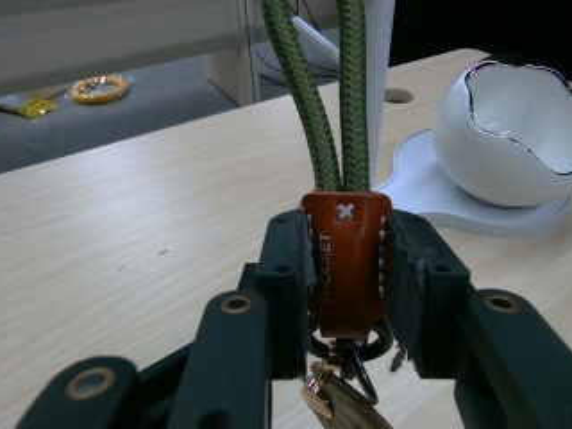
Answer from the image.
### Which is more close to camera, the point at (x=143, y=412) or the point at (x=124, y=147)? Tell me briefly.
Closer: the point at (x=143, y=412)

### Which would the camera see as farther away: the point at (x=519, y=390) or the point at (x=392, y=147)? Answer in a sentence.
It's the point at (x=392, y=147).

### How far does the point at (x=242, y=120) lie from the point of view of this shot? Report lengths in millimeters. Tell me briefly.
Depth: 498 millimeters.

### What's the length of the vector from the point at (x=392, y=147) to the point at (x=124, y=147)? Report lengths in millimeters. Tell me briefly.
~307 millimeters

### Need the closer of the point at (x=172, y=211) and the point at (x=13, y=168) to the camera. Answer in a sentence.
The point at (x=172, y=211) sits closer.

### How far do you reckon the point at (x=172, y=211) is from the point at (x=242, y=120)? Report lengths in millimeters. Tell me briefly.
Best guess: 182 millimeters.

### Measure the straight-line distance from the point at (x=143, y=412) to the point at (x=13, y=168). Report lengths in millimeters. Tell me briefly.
Somewhere around 1874 millimeters.

